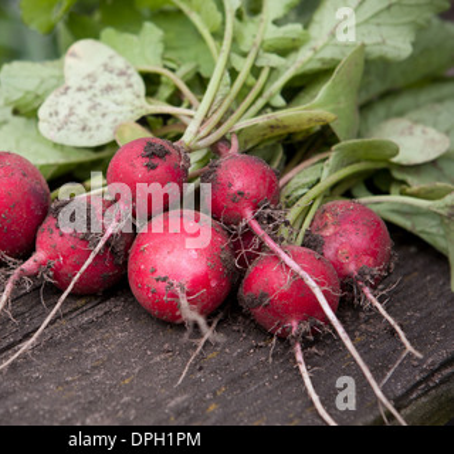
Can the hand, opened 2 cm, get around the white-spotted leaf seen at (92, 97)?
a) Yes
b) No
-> b) No
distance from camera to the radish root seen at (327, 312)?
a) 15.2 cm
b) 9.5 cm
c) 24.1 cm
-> c) 24.1 cm
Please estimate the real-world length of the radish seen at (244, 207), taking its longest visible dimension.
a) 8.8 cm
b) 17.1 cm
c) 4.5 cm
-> a) 8.8 cm
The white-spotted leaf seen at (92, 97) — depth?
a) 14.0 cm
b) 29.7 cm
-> b) 29.7 cm
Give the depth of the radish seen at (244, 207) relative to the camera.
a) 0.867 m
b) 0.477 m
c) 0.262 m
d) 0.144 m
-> c) 0.262 m
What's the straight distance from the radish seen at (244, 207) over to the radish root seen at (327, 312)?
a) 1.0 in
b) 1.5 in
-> b) 1.5 in
